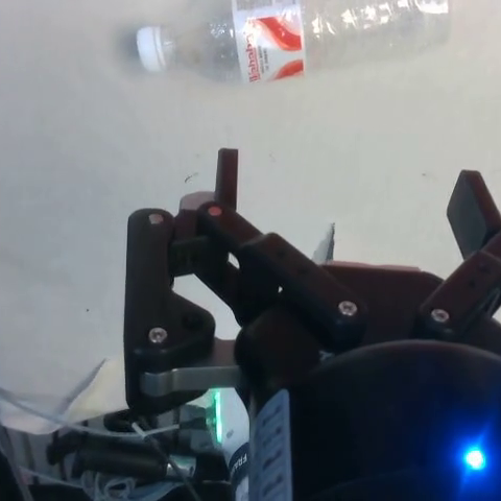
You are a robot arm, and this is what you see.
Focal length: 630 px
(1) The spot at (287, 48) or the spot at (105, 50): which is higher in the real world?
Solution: The spot at (287, 48)
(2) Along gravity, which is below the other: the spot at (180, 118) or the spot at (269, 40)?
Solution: The spot at (180, 118)
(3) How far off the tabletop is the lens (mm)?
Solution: About 500 mm
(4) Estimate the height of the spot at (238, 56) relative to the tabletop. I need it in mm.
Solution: About 64 mm
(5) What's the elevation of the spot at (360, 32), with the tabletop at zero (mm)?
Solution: About 64 mm
